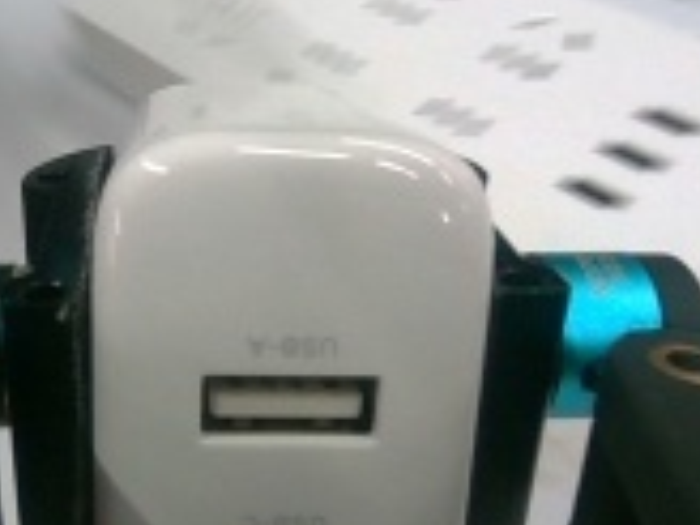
From the lens, the point at x=501, y=403 is about 3.7 inches away.
The front-to-back separation from the white USB charger seen at x=292, y=420 back to the point at x=339, y=91 is 6.5 inches.
Comparing the power strip seen at x=484, y=61 with the point at x=510, y=347, the object at greater depth is the power strip seen at x=484, y=61.
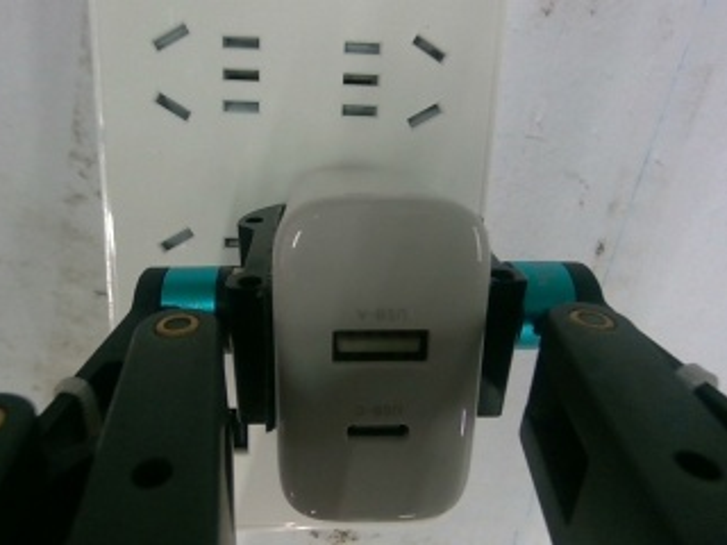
From the lens, the power strip seen at x=289, y=103 is about 4.1 inches away.
The front-to-back separation from the point at x=151, y=291 back to the point at x=523, y=387 is 2.9 inches.
Comparing the point at x=446, y=200 with the point at x=675, y=303, the object at greater depth is the point at x=675, y=303.
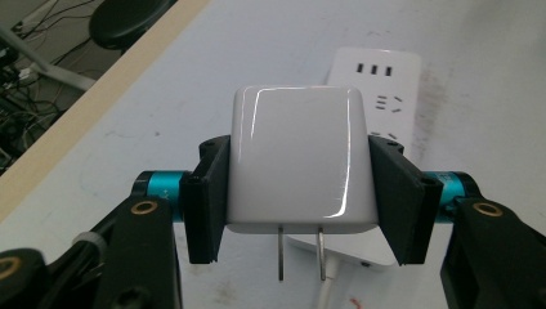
From the lens, the power strip seen at x=380, y=90 is about 10.6 inches away.
The front-to-back separation from the white charger seen at x=299, y=165 back to the point at x=204, y=18 is 12.9 inches.
Comparing the point at x=272, y=296 with the point at x=40, y=196, the object at greater depth is the point at x=40, y=196.
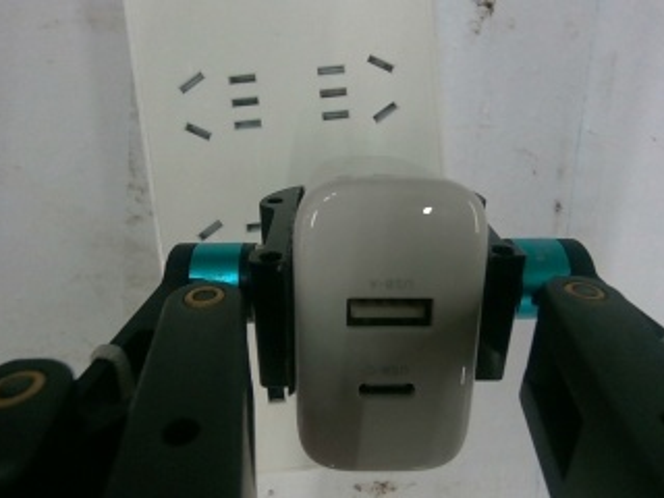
From the lens, the point at x=503, y=148 is about 6.3 inches away.
Comparing the point at x=530, y=71 with the point at x=353, y=366, the object at greater depth is the point at x=530, y=71.
